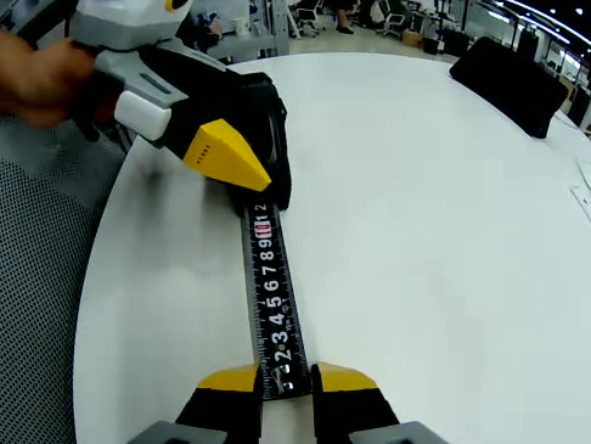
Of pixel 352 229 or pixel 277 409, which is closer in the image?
pixel 277 409

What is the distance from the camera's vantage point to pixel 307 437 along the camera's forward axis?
0.095 meters

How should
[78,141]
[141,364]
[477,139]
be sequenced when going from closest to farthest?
[141,364] → [78,141] → [477,139]

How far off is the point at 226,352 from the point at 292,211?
0.106m

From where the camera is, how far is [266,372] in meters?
0.105

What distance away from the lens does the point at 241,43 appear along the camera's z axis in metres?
0.775

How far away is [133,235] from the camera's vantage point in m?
0.180

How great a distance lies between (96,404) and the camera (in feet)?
0.315

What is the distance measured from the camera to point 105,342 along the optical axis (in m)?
0.124

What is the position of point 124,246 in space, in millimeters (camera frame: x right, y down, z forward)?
(-136, 17, 173)

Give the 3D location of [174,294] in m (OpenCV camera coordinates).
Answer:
(-0.077, 0.046, 0.148)

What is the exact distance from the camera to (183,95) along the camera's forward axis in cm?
12.6

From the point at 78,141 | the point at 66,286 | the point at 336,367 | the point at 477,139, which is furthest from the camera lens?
the point at 477,139

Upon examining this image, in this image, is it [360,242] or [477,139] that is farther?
[477,139]

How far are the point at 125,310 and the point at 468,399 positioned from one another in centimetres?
22.6

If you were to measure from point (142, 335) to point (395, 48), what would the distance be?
14.255ft

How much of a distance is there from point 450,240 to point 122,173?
319mm

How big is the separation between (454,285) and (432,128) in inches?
7.87

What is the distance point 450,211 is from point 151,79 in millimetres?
230

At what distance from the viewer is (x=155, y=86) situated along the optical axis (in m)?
0.118

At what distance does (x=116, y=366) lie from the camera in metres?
0.115

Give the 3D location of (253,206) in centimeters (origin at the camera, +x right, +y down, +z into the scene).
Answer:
(-2.8, -1.1, 17.1)

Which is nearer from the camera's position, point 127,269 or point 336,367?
point 336,367
